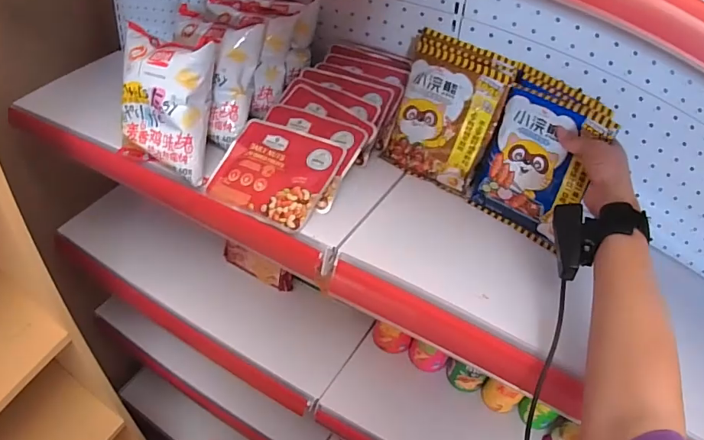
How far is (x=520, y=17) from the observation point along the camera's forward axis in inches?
19.75

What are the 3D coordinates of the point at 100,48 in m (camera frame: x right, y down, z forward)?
(-0.518, -0.385, 0.852)

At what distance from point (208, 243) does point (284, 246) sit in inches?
17.02

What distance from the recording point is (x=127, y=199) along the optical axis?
892 mm

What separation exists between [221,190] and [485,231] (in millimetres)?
303

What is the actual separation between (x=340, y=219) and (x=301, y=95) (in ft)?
0.625

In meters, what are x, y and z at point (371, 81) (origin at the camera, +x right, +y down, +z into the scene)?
(0.028, -0.186, 0.610)

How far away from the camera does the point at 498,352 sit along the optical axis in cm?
40.7

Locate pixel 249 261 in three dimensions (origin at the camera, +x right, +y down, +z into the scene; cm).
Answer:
(-18.1, 7.2, 81.7)

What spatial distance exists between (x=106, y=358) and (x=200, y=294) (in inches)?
25.02

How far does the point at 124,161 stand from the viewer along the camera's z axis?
1.842 feet

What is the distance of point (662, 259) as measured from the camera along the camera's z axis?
22.25 inches

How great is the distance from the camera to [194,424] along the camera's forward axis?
3.877ft

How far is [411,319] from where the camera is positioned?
0.440 m

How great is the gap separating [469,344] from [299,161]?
0.873 ft

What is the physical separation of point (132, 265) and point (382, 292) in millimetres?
597

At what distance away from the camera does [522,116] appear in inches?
20.20

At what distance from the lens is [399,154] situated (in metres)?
0.583

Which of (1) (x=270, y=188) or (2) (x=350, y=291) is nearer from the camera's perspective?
(2) (x=350, y=291)
